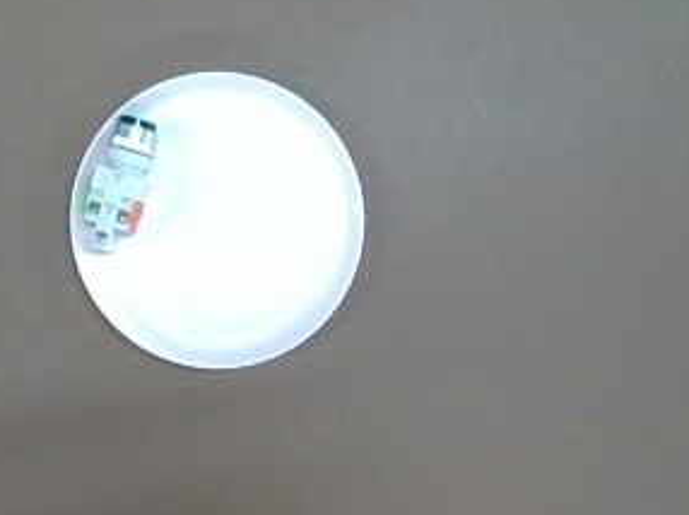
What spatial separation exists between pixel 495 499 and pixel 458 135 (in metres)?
0.242

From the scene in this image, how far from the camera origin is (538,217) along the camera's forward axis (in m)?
0.626

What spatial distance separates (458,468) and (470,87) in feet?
0.815

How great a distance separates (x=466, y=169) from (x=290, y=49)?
136mm

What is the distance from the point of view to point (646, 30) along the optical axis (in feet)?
2.069

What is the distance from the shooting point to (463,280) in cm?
62.3

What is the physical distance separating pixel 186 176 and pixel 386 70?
0.472 ft

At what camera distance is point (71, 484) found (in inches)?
23.61

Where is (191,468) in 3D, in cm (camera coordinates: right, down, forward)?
(-10.2, 14.1, 60.7)

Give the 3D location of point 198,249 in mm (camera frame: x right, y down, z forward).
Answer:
(-95, -5, 604)

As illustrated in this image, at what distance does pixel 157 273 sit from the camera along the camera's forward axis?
1.972 feet

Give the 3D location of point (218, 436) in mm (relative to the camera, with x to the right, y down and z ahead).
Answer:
(-84, 120, 609)

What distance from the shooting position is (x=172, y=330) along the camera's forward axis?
1.970ft

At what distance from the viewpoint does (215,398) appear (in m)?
0.608

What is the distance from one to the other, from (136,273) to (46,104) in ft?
0.397

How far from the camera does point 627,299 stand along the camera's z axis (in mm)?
633

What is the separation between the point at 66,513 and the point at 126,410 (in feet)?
0.271

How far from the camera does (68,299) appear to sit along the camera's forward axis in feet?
1.963
